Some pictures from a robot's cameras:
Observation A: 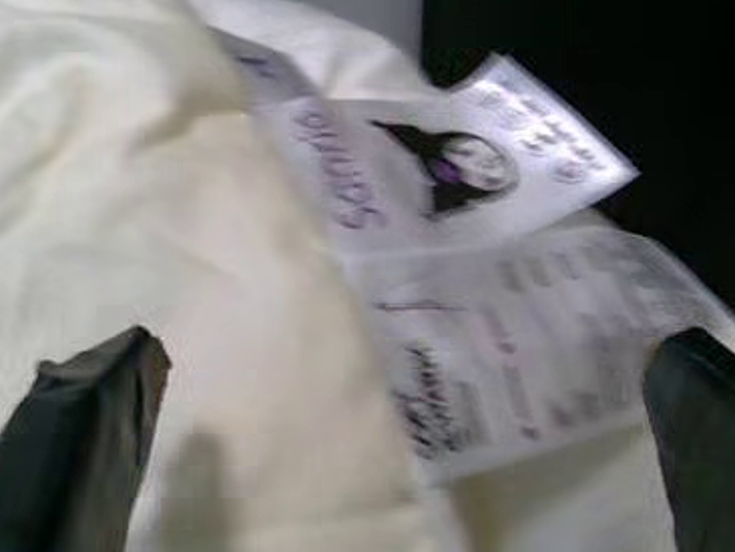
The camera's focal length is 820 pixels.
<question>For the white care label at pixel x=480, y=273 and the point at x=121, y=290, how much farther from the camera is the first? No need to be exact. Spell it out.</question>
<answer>forty-three millimetres</answer>
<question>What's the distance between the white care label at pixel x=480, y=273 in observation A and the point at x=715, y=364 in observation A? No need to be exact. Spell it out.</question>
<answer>one hundred millimetres</answer>
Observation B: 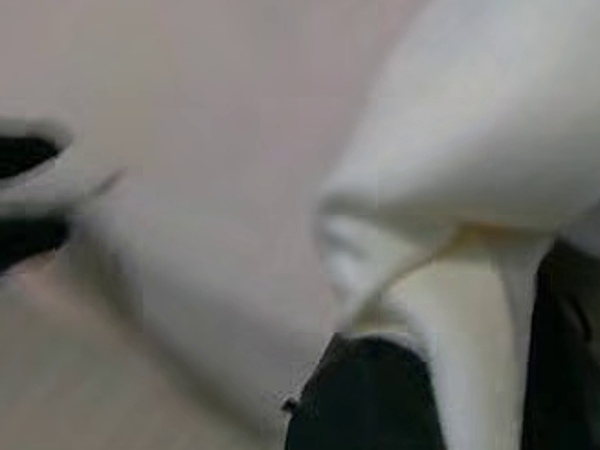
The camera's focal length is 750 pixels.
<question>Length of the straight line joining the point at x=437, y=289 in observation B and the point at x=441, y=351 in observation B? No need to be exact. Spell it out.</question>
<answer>six millimetres</answer>
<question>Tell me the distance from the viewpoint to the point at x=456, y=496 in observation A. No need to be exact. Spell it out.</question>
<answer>one hundred seventy-seven millimetres</answer>
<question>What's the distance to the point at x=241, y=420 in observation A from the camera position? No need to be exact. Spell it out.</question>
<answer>one hundred forty-nine millimetres</answer>
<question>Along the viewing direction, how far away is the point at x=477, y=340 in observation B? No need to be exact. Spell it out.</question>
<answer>sixty-seven millimetres</answer>
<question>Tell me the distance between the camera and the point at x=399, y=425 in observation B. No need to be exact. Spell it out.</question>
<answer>sixty-four millimetres</answer>
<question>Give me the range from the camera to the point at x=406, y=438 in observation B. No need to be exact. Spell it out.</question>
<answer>sixty-three millimetres</answer>
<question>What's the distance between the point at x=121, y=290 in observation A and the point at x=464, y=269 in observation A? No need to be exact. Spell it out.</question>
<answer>eighty-one millimetres</answer>
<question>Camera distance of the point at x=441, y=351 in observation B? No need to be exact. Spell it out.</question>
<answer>sixty-seven millimetres</answer>
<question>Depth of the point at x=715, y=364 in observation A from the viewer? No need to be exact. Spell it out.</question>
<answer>ninety-seven millimetres</answer>
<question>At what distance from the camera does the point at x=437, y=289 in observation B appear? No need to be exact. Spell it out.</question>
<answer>sixty-eight millimetres</answer>
